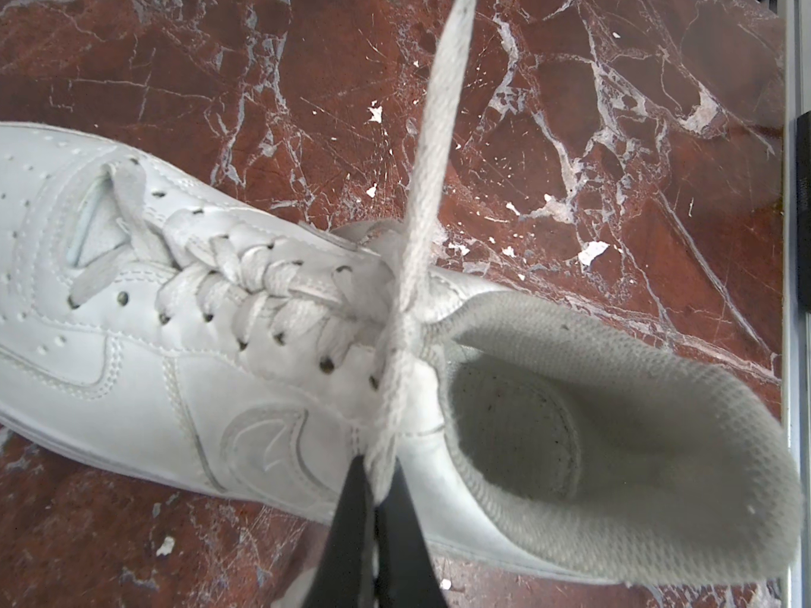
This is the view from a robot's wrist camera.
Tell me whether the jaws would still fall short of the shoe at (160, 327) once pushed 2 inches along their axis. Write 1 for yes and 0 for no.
0

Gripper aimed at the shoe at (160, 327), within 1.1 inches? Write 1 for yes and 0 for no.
0

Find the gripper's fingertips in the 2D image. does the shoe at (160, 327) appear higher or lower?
higher

